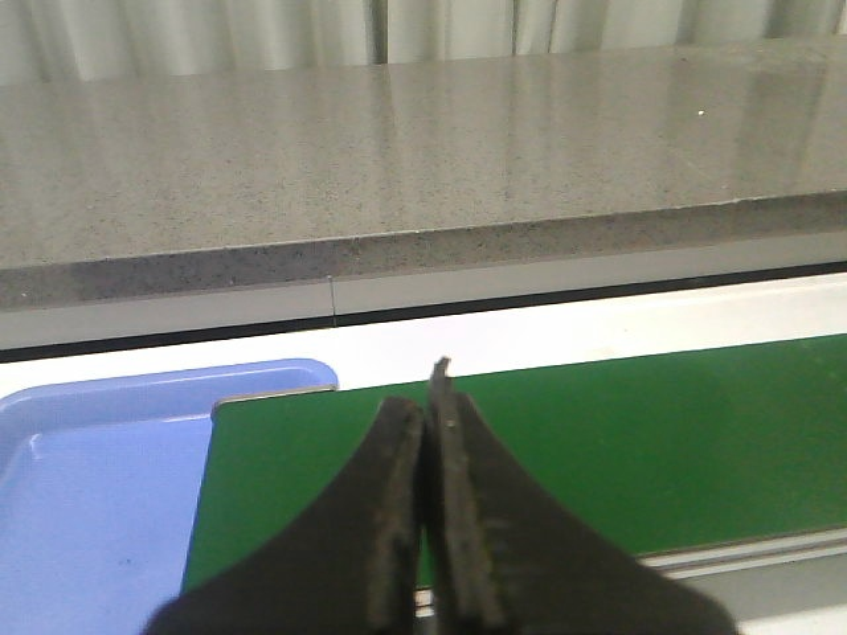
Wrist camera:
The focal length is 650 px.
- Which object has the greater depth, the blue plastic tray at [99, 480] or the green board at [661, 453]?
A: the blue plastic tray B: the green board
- A
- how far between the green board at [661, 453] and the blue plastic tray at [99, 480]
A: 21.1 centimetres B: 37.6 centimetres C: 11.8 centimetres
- B
